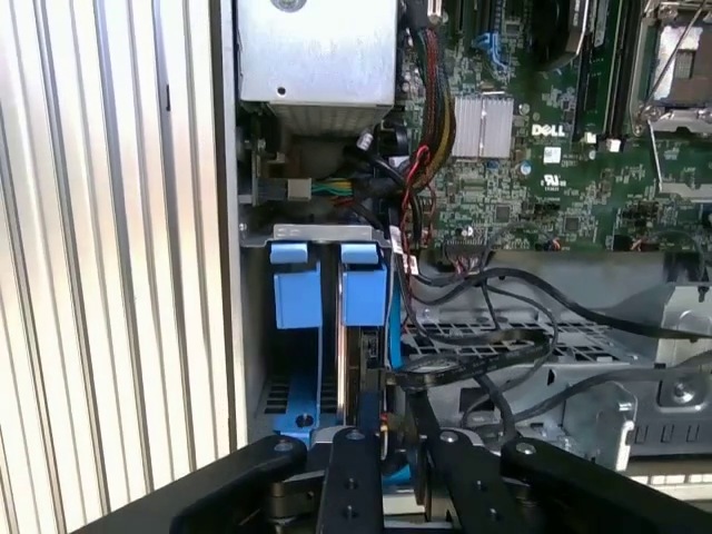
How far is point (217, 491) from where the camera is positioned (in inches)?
3.40

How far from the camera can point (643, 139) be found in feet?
1.114

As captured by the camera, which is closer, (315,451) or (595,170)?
(315,451)

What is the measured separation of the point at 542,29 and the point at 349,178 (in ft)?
0.528

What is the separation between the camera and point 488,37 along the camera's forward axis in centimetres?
30.7

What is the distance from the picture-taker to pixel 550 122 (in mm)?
330

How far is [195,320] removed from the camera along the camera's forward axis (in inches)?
14.00

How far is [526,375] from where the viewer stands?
28.4 centimetres

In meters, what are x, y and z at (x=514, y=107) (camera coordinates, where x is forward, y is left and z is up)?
(0.325, -0.118, 0.123)

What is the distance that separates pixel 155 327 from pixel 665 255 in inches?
16.91

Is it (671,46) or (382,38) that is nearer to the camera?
(382,38)

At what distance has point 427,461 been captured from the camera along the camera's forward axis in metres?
0.103

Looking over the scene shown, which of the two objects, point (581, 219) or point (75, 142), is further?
point (581, 219)

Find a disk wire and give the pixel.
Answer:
(386,423)

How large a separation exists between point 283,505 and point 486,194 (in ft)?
0.950

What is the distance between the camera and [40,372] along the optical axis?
0.350 meters

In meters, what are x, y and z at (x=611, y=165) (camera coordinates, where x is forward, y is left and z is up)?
(0.343, -0.201, 0.085)

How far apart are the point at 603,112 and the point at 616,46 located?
0.165 feet
